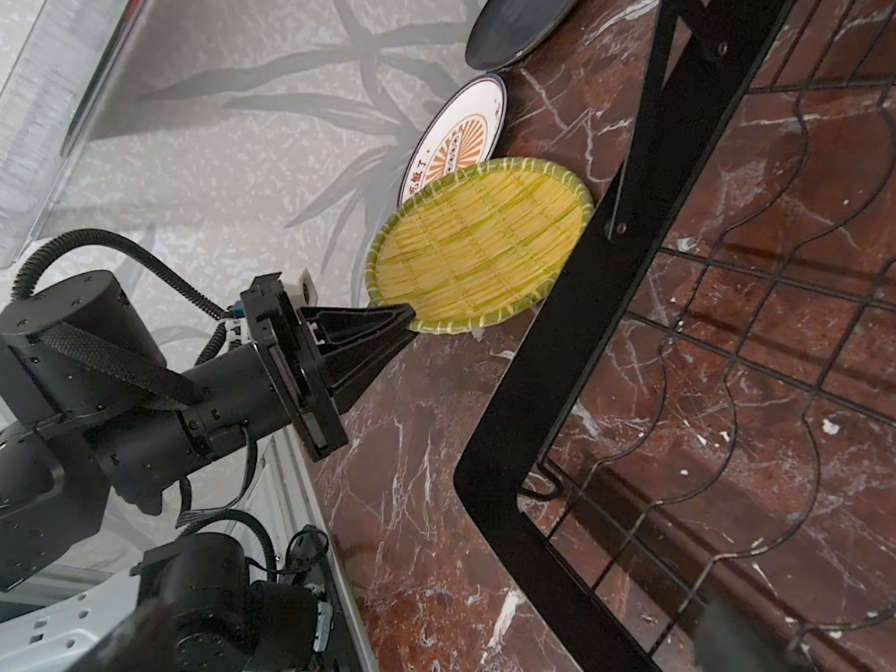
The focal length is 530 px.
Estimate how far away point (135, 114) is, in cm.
56.8
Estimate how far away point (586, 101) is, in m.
0.437
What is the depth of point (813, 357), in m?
0.233
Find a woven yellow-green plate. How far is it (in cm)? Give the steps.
Pixel: (467, 254)
Edges: (371, 299), (588, 191)
Size in the image = sqrt((588 - 371)**2 + (299 - 191)**2) = 242 px
True size ~ 18.5 cm
Depth = focal length * true size / size in the image = 530 * 18.5 / 242 = 40.5 cm
